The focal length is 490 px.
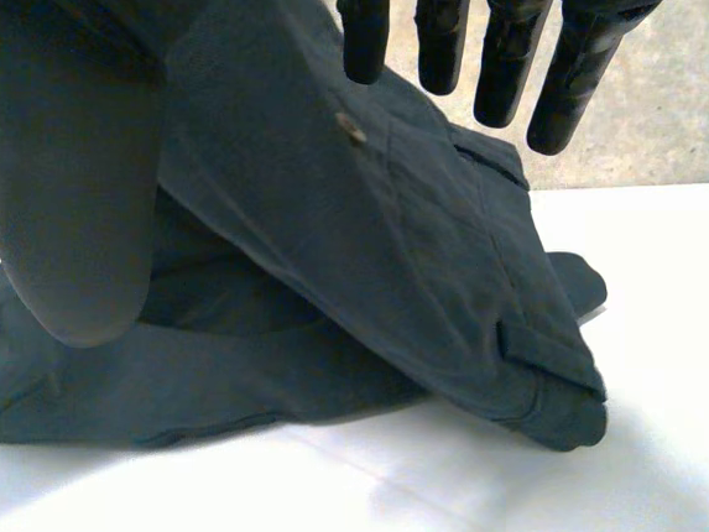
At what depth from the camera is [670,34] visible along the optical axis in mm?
522

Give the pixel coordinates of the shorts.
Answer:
(422, 257)

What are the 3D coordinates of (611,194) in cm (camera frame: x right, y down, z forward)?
(30.2, -8.4, 57.6)

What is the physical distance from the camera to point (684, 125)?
54.0 cm

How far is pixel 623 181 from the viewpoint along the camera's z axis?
0.601 m

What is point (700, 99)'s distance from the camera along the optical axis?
0.524 meters

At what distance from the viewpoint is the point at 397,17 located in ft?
2.402

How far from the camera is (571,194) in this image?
2.029 feet

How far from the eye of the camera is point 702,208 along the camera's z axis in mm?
462

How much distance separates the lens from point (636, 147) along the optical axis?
1.899 feet
